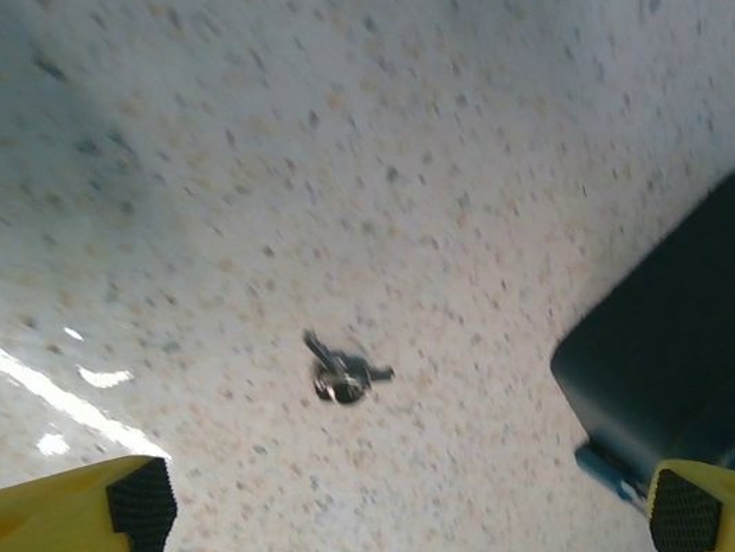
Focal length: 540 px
**Please tell me whether point (210,225) or point (328,348) is farther from the camera.**
point (328,348)

**How far away from the viewer does point (556,306) sit in m?**
0.206 metres

**Check whether point (638,255) lies at a greater depth than point (145,512).**
yes

**Between point (328,348) and point (556,306), what's the distance in m?**
0.095 metres

